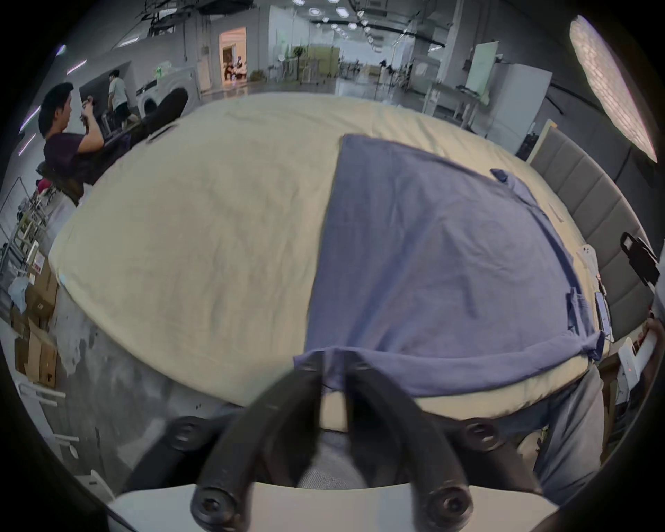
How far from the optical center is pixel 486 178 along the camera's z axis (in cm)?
38.0

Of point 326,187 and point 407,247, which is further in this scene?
point 326,187

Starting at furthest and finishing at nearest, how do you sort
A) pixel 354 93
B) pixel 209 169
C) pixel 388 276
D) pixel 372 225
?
pixel 354 93, pixel 209 169, pixel 372 225, pixel 388 276

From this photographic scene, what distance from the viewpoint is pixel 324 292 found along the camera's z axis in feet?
0.59

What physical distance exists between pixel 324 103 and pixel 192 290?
0.77 meters

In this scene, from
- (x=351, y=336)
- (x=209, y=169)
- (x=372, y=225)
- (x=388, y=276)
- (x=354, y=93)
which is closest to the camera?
(x=351, y=336)

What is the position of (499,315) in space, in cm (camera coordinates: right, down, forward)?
(20.8, 6.1, 18.3)

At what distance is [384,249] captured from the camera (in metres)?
0.21

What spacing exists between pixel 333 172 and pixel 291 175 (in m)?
0.06

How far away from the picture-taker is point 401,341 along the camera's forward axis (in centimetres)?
15.9

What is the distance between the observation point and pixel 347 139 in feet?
1.21

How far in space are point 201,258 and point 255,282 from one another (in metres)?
0.07

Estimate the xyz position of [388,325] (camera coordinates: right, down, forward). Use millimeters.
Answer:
(50, 52, 169)

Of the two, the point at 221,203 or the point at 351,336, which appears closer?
the point at 351,336

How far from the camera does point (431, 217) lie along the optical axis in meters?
0.25

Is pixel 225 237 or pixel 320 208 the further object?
pixel 320 208

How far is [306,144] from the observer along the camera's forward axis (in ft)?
1.11

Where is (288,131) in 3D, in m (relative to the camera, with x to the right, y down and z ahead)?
(-0.101, -0.312, 0.378)

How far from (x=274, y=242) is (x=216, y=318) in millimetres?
98

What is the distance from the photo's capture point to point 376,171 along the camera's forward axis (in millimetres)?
300

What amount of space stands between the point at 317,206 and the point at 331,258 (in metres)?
0.08

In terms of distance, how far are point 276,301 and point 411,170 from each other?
0.32 metres

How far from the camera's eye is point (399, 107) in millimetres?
700
